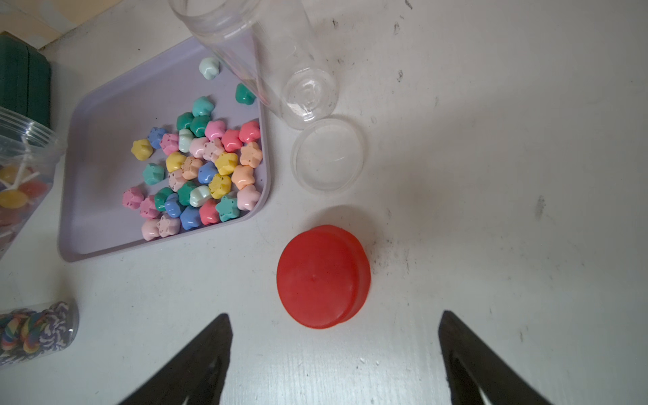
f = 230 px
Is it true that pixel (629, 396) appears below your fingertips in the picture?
Yes
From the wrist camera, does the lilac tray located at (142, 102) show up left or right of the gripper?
left
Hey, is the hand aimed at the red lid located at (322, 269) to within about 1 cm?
No
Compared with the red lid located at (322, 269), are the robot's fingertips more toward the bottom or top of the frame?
Bottom
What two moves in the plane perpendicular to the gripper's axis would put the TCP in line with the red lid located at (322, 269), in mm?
left by 6, down by 28
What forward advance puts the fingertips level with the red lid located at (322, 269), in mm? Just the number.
63
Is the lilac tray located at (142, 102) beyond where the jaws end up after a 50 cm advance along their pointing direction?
No
